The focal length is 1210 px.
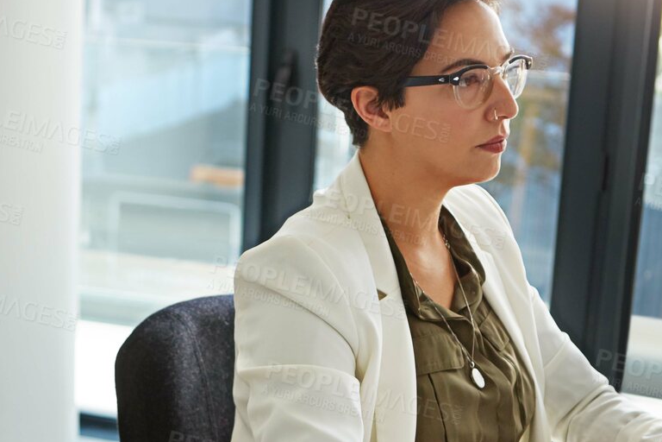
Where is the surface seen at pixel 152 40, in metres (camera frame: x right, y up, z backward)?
(-0.53, 0.53, -3.59)

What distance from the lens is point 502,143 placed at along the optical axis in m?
1.76

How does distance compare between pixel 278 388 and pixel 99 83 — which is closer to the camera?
pixel 278 388

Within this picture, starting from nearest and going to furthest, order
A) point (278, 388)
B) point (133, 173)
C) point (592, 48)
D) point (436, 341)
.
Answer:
1. point (278, 388)
2. point (436, 341)
3. point (592, 48)
4. point (133, 173)

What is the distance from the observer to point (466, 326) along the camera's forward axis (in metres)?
1.75

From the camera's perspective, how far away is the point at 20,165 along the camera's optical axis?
308 centimetres

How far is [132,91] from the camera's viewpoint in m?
3.64

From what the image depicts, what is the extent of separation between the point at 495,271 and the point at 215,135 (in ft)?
6.03

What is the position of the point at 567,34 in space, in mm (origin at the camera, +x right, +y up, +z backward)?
(613, 481, -3185)

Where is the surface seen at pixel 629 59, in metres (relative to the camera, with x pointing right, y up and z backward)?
(0.74, 0.40, -3.05)

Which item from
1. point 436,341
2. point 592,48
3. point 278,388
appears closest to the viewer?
point 278,388

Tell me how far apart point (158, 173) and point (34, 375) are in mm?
760

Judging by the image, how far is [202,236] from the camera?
12.1 ft

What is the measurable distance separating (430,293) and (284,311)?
38 centimetres

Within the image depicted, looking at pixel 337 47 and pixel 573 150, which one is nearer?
pixel 337 47

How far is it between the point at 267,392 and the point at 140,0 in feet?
7.85

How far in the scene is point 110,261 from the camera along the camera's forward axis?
149 inches

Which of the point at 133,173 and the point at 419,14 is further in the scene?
the point at 133,173

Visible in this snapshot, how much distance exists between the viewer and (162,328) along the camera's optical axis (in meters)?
1.62

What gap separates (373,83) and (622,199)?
156 cm

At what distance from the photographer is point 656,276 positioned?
3205 mm

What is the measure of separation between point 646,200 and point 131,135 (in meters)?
1.53

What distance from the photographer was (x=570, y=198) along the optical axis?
319 cm
